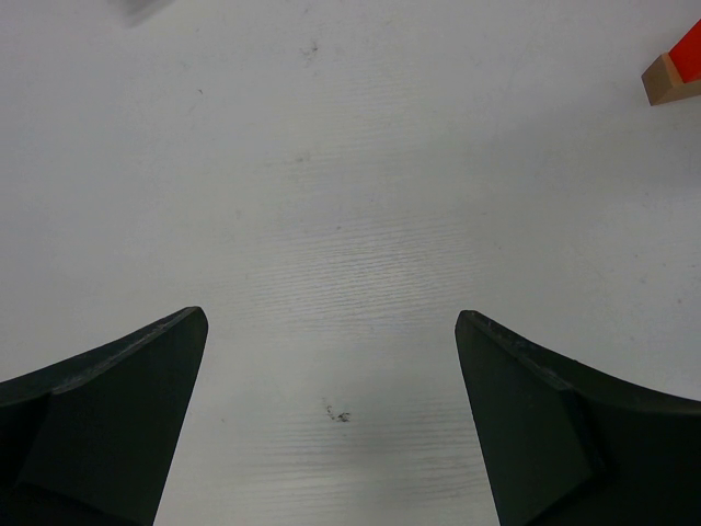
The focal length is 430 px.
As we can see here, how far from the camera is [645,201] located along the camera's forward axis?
0.939ft

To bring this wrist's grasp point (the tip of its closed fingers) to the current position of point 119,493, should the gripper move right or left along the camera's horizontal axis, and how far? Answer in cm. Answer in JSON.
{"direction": "left", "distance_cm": 4.5}

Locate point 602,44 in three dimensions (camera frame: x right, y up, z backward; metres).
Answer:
(0.186, 0.163, -0.305)

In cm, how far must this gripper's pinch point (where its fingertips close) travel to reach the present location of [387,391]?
15.6

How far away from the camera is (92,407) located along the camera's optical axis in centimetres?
8.5

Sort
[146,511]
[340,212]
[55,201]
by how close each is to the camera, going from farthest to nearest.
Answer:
1. [55,201]
2. [340,212]
3. [146,511]

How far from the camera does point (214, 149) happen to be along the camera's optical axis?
1.071ft

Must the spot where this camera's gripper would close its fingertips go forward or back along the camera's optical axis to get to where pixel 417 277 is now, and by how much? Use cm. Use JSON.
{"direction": "forward", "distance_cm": 14.6}

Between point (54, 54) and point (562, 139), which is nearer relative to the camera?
point (562, 139)

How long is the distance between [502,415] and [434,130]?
0.245 metres

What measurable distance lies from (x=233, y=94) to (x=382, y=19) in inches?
5.08

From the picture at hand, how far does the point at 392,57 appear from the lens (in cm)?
32.2

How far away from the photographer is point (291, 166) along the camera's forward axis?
318 mm

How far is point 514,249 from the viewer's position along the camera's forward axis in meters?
0.291

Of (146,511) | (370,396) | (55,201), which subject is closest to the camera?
(146,511)

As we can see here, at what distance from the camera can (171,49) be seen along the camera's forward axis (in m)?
0.344

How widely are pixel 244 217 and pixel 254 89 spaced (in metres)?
0.103

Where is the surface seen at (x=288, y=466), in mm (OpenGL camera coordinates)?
(-39, -132, -287)

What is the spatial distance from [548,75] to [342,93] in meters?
0.150

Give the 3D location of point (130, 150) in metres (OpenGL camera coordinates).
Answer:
(-0.169, 0.094, -0.334)

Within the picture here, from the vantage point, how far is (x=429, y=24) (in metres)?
0.322

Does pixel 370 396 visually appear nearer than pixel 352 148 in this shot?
Yes

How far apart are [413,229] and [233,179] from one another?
0.139m

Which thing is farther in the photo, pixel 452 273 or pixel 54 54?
pixel 54 54

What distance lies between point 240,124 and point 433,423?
0.258 meters

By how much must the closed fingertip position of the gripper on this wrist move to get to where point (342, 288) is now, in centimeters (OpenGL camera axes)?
(0.3, 0.4, -15.1)

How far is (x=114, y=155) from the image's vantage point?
0.336 metres
